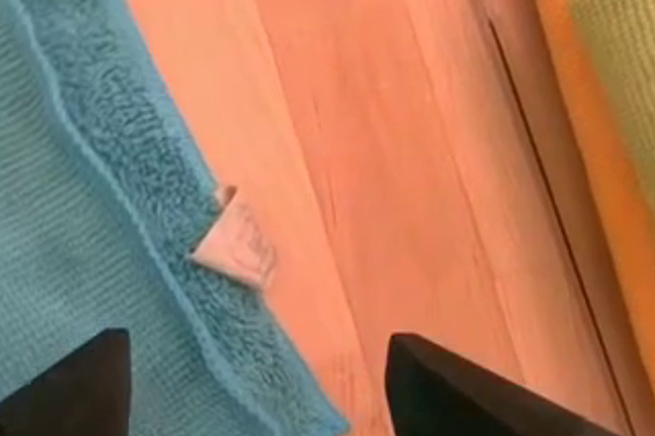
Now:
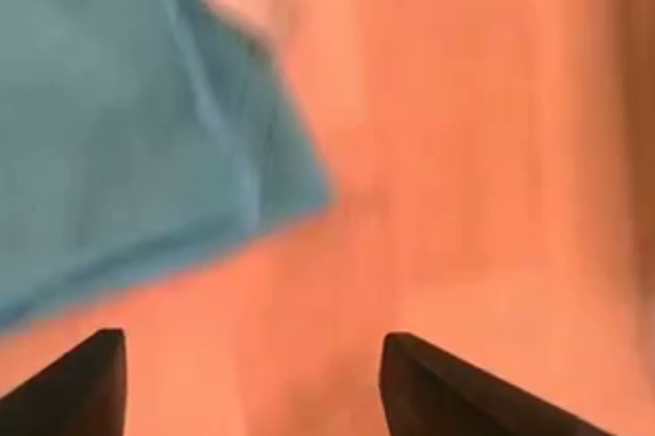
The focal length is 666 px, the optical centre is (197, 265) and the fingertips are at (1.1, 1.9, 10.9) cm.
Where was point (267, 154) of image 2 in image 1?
[275, 392]
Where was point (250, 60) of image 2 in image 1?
[243, 307]
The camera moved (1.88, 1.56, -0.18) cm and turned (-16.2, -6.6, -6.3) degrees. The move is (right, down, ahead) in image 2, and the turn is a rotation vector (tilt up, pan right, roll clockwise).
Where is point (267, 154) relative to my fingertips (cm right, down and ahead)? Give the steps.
In image 1: (275, 392)
Lens distortion: small
Without the rotation = (275, 392) rotated by (16.2, 6.6, 6.3) degrees = (349, 215)
Parallax in x = 349 - 267 = 82 px
Pixels from centre = 349 - 197 = 152 px
Depth = (focal length * move right - pixels from centre * move ahead) / parallax = (666 * 1.88 - 152 * (-0.18)) / 82 = (1252.08 - (-27.36)) / 82 = 1279.44 / 82 = 15.6 cm
Right of the camera = (x - centre x) * depth / focal length = (267 - 197) * 15.6 / 666 = 1.6 cm
Down from the camera = (y - centre y) * depth / focal length = (154 - 265) * 15.6 / 666 = -2.6 cm
From the fingertips = (right, down, depth) - fingertips = (1.6, -2.6, 15.6) - (1.1, 1.9, 10.9) = (0.5, -4.5, 4.7) cm
Would the fingertips close on that exact spot? no
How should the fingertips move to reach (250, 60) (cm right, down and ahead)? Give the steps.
In image 1: (243, 307)
Lens distortion: small
Without the rotation = (243, 307) rotated by (16.2, 6.6, 6.3) degrees = (329, 125)
Parallax in x = 329 - 250 = 79 px
Pixels from centre = 329 - 197 = 132 px
Depth = (focal length * move right - pixels from centre * move ahead) / parallax = (666 * 1.88 - 132 * (-0.18)) / 79 = (1252.08 - (-23.76)) / 79 = 1275.84 / 79 = 16.1 cm
Right of the camera = (x - centre x) * depth / focal length = (250 - 197) * 16.1 / 666 = 1.3 cm
Down from the camera = (y - centre y) * depth / focal length = (60 - 265) * 16.1 / 666 = -5.0 cm
From the fingertips = (right, down, depth) - fingertips = (1.3, -5.0, 16.1) - (1.1, 1.9, 10.9) = (0.2, -6.9, 5.2) cm
Would the fingertips close on that exact spot? no
